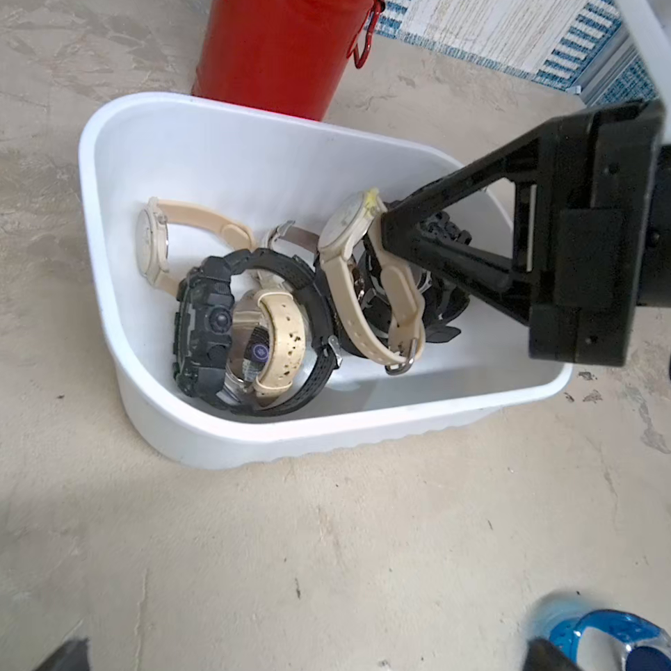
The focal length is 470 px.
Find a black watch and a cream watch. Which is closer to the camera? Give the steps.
Black watch: at (204, 318), depth ≈ 19.0 cm
Cream watch: at (352, 222), depth ≈ 21.9 cm
Comparison: 19.0 < 21.9
Closer to the camera: black watch
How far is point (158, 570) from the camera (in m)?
0.183
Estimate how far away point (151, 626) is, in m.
0.174
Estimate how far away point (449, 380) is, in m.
0.293
